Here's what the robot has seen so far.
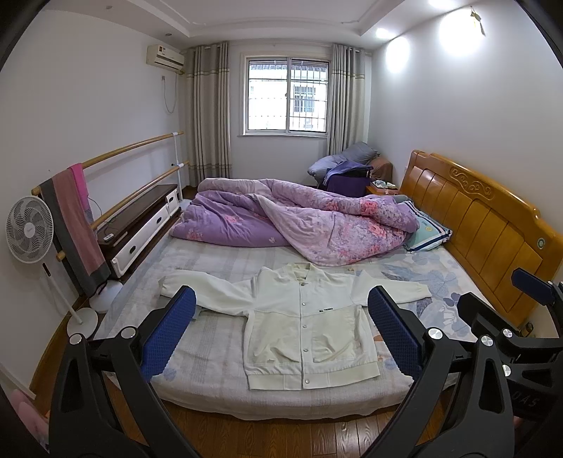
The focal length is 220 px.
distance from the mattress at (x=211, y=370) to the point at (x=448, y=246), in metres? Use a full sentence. The vector from the mattress at (x=211, y=370) to the point at (x=448, y=246) has a length of 1.64 m.
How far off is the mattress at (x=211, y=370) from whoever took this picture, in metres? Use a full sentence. The picture puts the mattress at (x=211, y=370) at a depth of 0.61 m.
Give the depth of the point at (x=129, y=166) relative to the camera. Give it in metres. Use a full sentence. From the viewpoint of this photo, the point at (x=129, y=166) is 2.03 m away.
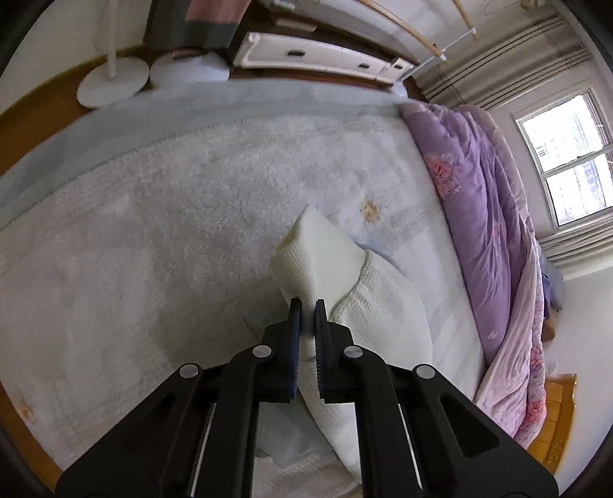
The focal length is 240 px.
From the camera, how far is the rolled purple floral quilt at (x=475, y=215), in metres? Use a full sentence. The camera sees the rolled purple floral quilt at (x=475, y=215) at a depth of 0.49 m.
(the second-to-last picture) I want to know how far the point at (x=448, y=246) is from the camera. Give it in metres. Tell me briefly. The depth of the point at (x=448, y=246) is 1.23 m.
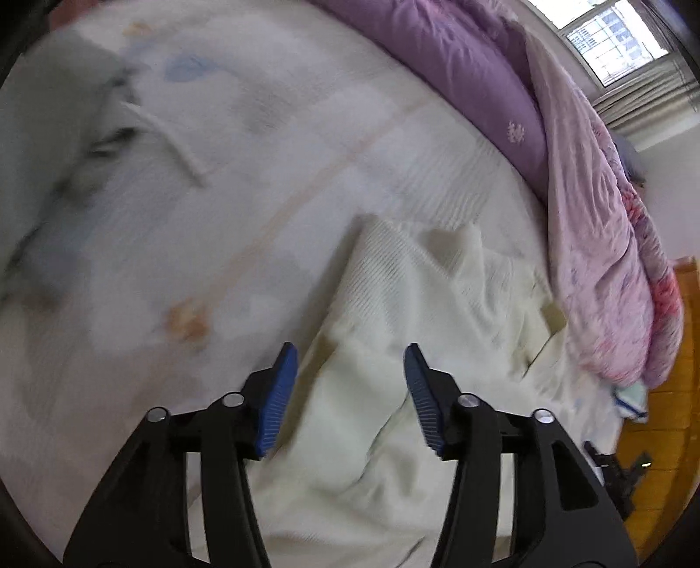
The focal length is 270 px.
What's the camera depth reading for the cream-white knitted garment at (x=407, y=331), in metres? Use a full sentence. The cream-white knitted garment at (x=407, y=331) sits 0.20 m from the camera.
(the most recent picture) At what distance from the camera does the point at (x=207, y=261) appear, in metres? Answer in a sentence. The distance from the camera to the point at (x=207, y=261) comes out to 0.16 m.
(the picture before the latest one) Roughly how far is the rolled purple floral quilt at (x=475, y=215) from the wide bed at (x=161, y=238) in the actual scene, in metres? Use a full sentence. The Euclidean distance from the rolled purple floral quilt at (x=475, y=215) to the wide bed at (x=161, y=238) measures 0.65 m.
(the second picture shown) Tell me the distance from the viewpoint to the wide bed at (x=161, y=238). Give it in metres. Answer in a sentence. The distance from the camera to the wide bed at (x=161, y=238) comes out to 0.19 m.
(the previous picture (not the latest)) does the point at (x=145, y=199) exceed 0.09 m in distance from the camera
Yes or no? yes
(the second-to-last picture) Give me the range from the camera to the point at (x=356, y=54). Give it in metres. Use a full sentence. The point at (x=356, y=54) has a depth from the camera of 1.09 m.
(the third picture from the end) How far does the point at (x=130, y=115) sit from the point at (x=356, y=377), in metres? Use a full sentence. A straight line from the point at (x=356, y=377) to the point at (x=130, y=115) would be 3.05 m long.
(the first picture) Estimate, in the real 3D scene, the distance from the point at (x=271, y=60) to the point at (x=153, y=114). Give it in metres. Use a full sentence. The distance from the point at (x=271, y=60) to the point at (x=153, y=114) is 2.13 m.
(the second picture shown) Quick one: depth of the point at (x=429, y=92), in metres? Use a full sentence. From where the picture was taken, the point at (x=429, y=92) is about 2.10 m away.
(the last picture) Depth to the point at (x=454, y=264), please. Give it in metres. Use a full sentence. From the lens, the point at (x=454, y=264) is about 0.22 m away.
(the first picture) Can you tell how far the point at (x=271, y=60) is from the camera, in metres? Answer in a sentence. The distance from the camera to the point at (x=271, y=60) comes out to 2.87 m.
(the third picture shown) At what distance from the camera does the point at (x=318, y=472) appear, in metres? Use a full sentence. The distance between the lens and the point at (x=318, y=472) is 0.15 m.
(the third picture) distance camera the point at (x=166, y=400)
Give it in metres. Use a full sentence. The camera is separated from the point at (x=166, y=400) by 0.13 m.
